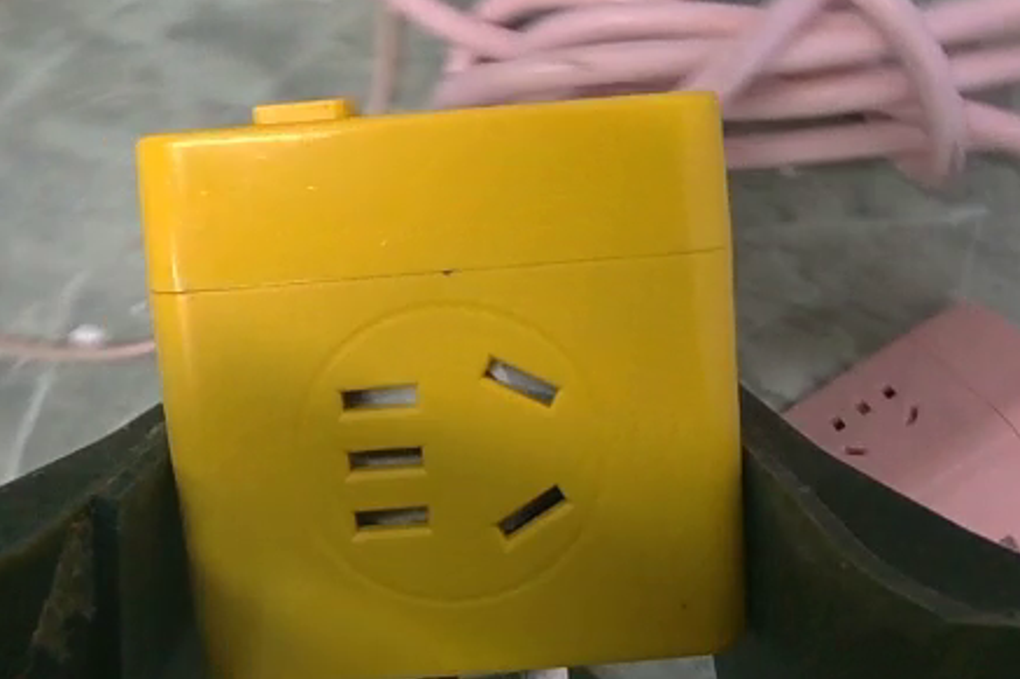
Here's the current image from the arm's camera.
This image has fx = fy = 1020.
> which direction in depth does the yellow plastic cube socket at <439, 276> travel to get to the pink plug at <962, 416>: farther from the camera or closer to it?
Farther
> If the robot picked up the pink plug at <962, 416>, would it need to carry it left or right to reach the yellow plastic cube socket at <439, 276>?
Left
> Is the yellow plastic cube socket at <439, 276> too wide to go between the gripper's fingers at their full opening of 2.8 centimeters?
Yep
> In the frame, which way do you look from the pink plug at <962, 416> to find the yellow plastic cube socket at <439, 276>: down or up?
Up
